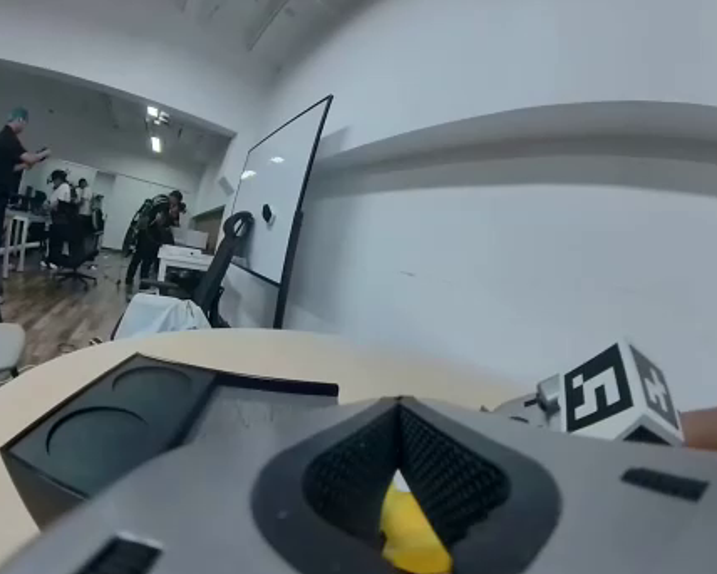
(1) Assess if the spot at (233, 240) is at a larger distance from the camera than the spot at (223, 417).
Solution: yes
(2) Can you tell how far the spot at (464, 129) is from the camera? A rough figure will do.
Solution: 674 millimetres
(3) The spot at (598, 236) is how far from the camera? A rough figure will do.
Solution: 461 millimetres
